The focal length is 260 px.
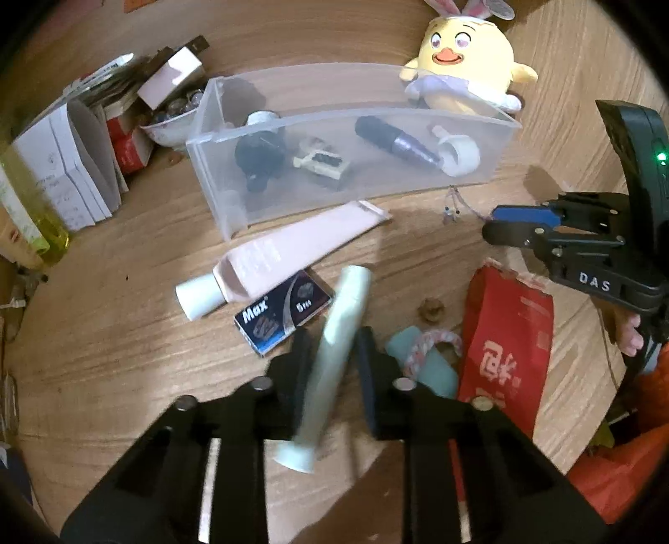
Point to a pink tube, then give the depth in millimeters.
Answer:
[293,251], 150 millimeters

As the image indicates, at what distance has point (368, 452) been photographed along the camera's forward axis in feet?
0.322

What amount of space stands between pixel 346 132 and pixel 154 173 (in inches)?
8.87

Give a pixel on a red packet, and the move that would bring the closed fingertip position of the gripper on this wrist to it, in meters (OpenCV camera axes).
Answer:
(506, 335), offset (0.087, -0.002, -0.026)

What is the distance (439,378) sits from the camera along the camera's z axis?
0.350 feet

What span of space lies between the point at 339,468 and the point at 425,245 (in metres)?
0.145

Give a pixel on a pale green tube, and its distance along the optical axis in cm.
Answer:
[347,301], 12.8 cm

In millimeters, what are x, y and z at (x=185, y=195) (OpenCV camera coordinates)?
(-133, -67, 195)

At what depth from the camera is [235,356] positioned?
12.3 cm

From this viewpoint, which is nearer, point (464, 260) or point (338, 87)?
point (464, 260)

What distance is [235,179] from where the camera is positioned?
0.134 m

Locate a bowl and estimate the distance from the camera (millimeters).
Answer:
[167,126], 190 millimeters

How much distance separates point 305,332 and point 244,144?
0.100 meters

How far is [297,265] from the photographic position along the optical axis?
147 mm

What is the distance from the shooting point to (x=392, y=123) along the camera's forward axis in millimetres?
135

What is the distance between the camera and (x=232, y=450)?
48 millimetres

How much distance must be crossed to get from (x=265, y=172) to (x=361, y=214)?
0.071 m

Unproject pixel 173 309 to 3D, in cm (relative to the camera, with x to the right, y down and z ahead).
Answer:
(-10.0, 2.4, 13.6)

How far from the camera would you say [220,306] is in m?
0.139

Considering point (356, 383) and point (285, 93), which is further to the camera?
point (285, 93)

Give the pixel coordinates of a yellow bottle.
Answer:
[25,218]

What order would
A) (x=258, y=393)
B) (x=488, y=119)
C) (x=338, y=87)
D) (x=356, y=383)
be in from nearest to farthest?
(x=258, y=393), (x=356, y=383), (x=488, y=119), (x=338, y=87)
